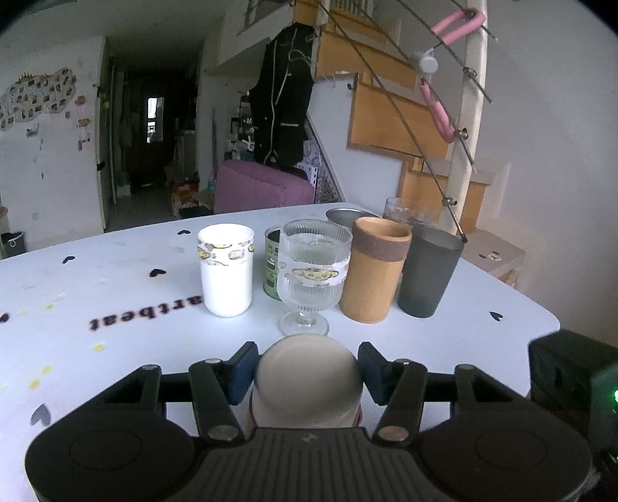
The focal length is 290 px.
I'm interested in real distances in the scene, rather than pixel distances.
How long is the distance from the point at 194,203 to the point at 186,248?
7.789 feet

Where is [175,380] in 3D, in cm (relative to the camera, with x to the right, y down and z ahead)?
(-4.8, 3.5, 9.2)

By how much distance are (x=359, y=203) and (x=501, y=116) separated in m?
0.730

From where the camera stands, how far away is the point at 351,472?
0.156ft

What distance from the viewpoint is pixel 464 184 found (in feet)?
1.871

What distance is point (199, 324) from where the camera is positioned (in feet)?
1.021

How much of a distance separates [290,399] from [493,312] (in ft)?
1.377

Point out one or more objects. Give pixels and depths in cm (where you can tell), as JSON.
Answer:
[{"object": "green can", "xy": [273, 263]}, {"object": "white cup", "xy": [226, 268], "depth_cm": 28.5}, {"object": "tan cup", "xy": [373, 268], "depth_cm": 30.8}, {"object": "dark grey tumbler", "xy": [429, 270], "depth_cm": 33.1}, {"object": "ribbed stemmed glass", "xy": [311, 270]}]

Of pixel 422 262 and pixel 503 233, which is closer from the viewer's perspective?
pixel 422 262

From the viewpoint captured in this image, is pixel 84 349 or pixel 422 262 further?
pixel 422 262

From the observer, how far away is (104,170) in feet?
7.125

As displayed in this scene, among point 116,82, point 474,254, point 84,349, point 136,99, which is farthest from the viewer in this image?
point 136,99

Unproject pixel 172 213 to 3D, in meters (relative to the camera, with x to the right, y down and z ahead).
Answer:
(-1.422, -0.716, 2.725)

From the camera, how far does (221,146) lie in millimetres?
2269

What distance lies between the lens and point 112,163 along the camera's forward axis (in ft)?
9.203

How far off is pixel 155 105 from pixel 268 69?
3.478 meters

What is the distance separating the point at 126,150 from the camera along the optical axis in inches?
128.15

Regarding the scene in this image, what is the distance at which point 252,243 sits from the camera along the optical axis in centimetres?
29.5
